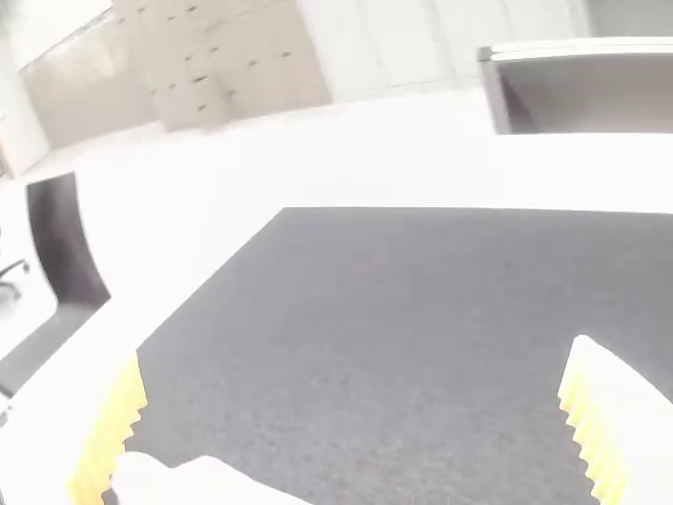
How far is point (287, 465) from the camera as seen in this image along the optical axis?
49.5 centimetres

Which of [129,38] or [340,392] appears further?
[129,38]

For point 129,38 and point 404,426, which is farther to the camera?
point 129,38

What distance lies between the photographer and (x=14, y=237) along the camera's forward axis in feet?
13.29

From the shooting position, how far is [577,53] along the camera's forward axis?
1102 mm

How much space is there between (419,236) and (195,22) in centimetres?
453.9

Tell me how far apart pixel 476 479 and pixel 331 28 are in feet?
13.11

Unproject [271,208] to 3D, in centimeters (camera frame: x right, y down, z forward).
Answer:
(-12.4, -9.4, 99.9)

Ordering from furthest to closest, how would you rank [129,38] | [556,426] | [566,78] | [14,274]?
[129,38]
[14,274]
[566,78]
[556,426]

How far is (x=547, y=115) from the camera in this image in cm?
125.0

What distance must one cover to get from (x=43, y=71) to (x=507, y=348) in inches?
260.22

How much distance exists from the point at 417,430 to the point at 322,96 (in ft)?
13.83

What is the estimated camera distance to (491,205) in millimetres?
766

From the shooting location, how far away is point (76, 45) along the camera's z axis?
5.35 m

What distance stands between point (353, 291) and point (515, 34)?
312.4 centimetres

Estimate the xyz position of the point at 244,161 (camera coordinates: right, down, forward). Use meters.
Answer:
(-0.680, -0.698, 3.902)

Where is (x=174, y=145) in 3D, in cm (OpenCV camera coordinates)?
(-150.7, -104.4, 489.0)

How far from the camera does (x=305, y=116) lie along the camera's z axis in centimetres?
440.5

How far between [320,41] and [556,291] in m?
3.90

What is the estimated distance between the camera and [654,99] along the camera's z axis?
1062 mm

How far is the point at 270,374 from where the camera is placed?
2.016 feet

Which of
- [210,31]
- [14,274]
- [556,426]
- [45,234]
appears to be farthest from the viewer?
[210,31]

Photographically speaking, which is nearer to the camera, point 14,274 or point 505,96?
point 505,96
